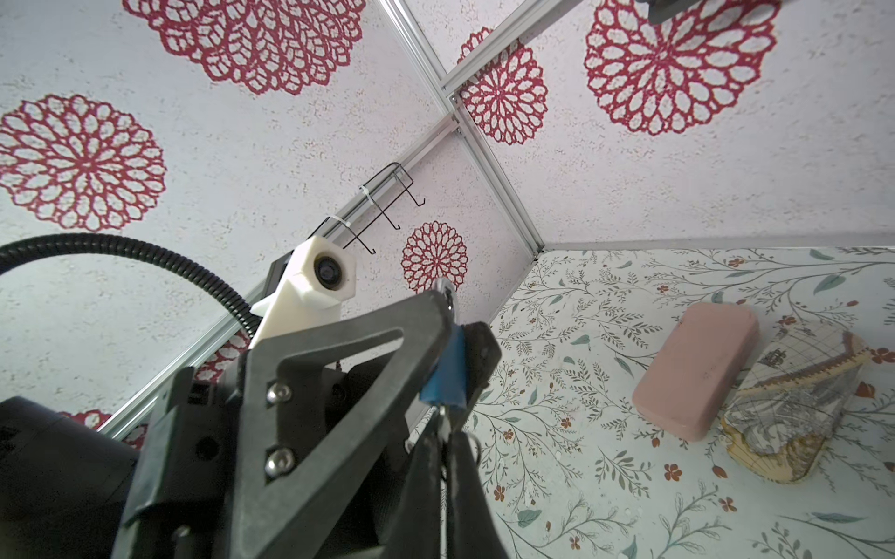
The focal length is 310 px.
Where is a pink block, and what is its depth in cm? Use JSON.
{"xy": [695, 371], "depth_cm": 35.1}
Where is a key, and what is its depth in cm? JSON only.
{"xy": [441, 415], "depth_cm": 9.6}
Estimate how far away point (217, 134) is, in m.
0.502
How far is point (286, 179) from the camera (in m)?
0.555
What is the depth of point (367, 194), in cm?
59.7
